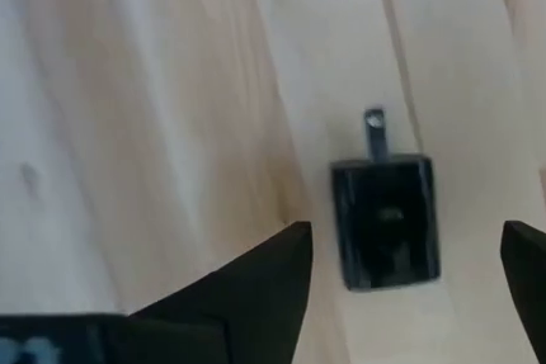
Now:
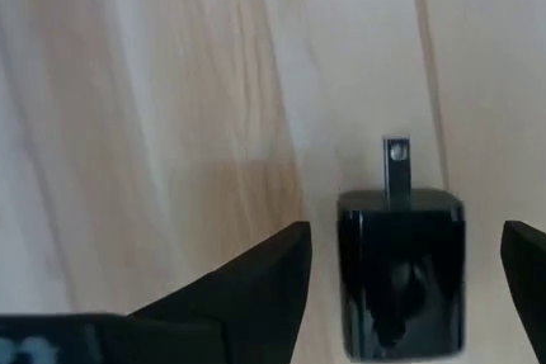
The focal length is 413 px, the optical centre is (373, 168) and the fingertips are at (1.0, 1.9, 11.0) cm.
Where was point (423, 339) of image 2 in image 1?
[406, 270]
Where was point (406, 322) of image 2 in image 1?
[392, 258]
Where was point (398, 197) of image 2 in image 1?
[378, 155]
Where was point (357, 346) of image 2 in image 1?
[353, 279]
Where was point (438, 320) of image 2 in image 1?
[416, 253]
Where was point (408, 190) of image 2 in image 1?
[385, 150]
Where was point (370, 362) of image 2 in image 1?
[365, 290]
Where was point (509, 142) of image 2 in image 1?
[468, 109]
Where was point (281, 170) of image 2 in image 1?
[281, 148]
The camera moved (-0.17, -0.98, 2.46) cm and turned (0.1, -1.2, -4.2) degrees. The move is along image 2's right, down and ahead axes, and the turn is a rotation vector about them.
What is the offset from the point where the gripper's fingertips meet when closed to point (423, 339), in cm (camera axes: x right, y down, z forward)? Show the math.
Same point in image 1: (406, 270)
Lens distortion: small
With the camera's turn undone = (406, 270) rotated by (-0.1, 1.2, 4.2) degrees = (407, 273)
Parallax in y = 273 − 339 = -66 px
Pixels from centre = 273 − 168 = 105 px
Depth = (focal length × move down − pixels from centre × move ahead) / parallax = (413 × (-0.98) − 105 × 2.46) / (-66) = (-404.74 − 258.3) / (-66) = -663.04 / (-66) = 10.0 cm
Right of the camera = (x − centre x) × depth / focal length = (423 − 373) × 10.0 / 413 = 1.2 cm
Down from the camera = (y − centre y) × depth / focal length = (339 − 168) × 10.0 / 413 = 4.1 cm
From the fingertips = (right, down, depth) − fingertips = (1.2, 4.1, 10.0) − (1.0, 1.9, 11.0) = (0.2, 2.2, -1.0) cm
If I closed now, would that point be between the fingertips? maybe
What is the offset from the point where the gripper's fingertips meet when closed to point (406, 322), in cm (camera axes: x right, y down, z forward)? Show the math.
Same point in image 1: (392, 258)
Lens distortion: small
With the camera's turn undone = (392, 258) rotated by (-0.1, 1.2, 4.2) degrees = (394, 260)
Parallax in y = 260 − 322 = -62 px
Pixels from centre = 260 − 168 = 92 px
Depth = (focal length × move down − pixels from centre × move ahead) / parallax = (413 × (-0.98) − 92 × 2.46) / (-62) = (-404.74 − 226.32) / (-62) = -631.06 / (-62) = 10.2 cm
Right of the camera = (x − centre x) × depth / focal length = (406 − 373) × 10.2 / 413 = 0.8 cm
Down from the camera = (y − centre y) × depth / focal length = (322 − 168) × 10.2 / 413 = 3.8 cm
From the fingertips = (right, down, depth) − fingertips = (0.8, 3.8, 10.2) − (1.0, 1.9, 11.0) = (-0.2, 1.9, -0.8) cm
If I closed now, would that point be between the fingertips? maybe
